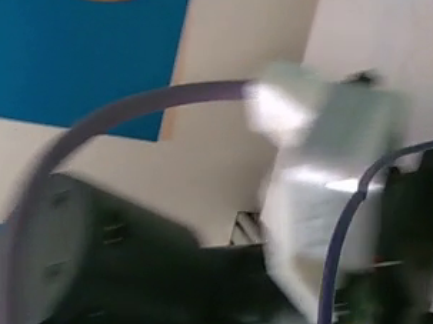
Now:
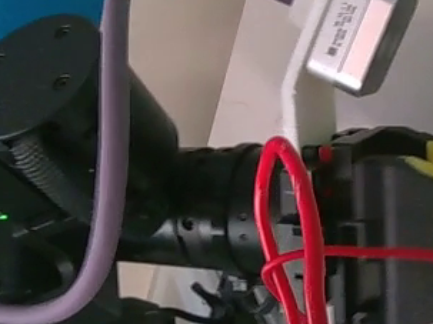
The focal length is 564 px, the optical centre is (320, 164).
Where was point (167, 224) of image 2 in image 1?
moved
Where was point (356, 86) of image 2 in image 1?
moved
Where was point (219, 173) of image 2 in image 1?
moved
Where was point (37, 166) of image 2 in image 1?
moved
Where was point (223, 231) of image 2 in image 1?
moved
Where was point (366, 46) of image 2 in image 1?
moved
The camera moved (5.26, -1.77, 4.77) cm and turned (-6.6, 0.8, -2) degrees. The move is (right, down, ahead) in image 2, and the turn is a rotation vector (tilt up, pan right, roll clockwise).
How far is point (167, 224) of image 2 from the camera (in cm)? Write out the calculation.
Same point in image 1: it moved, so can't triangulate
Depth: about 23.4 cm
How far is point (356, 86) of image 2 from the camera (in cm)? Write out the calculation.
Same point in image 1: it moved, so can't triangulate
Depth: about 20.4 cm
